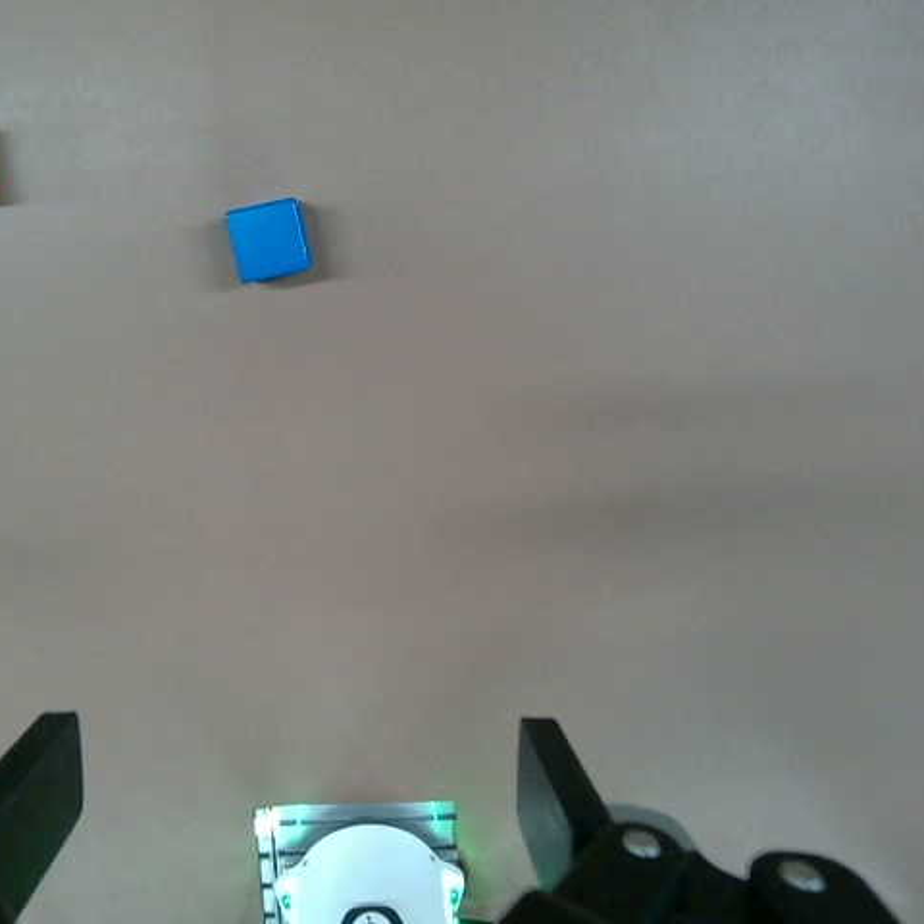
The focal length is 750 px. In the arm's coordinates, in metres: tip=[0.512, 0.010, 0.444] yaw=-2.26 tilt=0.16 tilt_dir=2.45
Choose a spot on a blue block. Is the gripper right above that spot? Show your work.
Blue block: at (268, 230)
Spot straight below the gripper: (337, 384)
Offset right in the picture: about -0.046 m
Offset up in the picture: about 0.117 m
Picture right, in the arm's axes = (cos(yaw), sin(yaw)) = (cos(-2.26), sin(-2.26)) = (-0.636, -0.772)
Picture up, in the arm's axes = (-sin(yaw), cos(yaw)) = (0.772, -0.636)
Move = offset right * picture right + offset up * picture up = -0.046 * (-0.636, -0.772) + 0.117 * (0.772, -0.636) = (0.120, -0.039) m
Goal = tip + move = (0.512, 0.010) + (0.120, -0.039) = (0.632, -0.029) m
Length of the move = sqrt(0.120^2 + (-0.039)^2) = 0.126 m
Lined up (within 0.02 m)? 0.126 >= 0.02, so no
